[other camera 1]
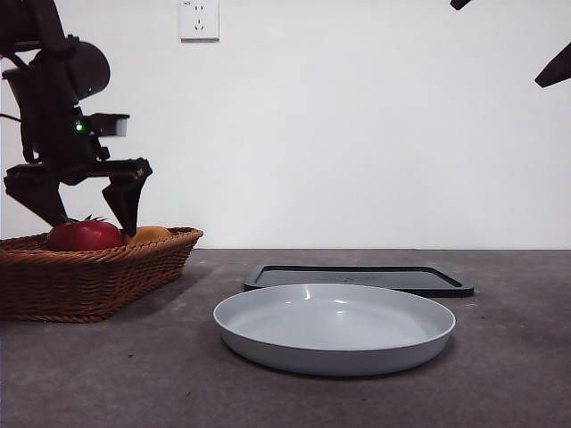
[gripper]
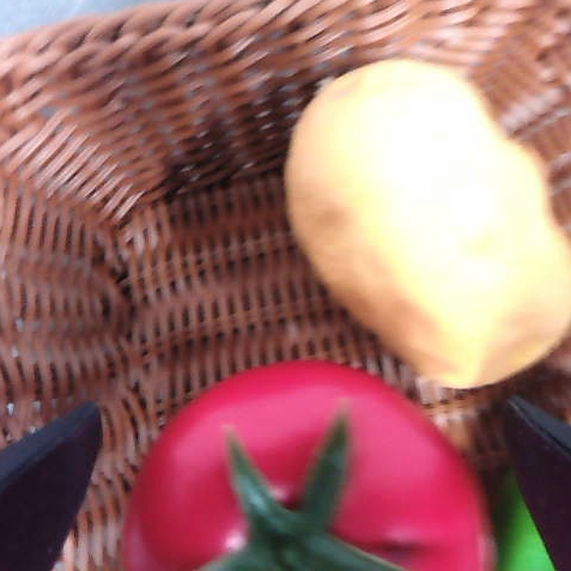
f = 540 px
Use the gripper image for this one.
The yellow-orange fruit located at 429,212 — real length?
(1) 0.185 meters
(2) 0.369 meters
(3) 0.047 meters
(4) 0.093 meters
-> 4
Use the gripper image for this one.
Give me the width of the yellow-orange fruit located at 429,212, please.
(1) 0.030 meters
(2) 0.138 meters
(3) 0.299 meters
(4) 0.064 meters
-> 4
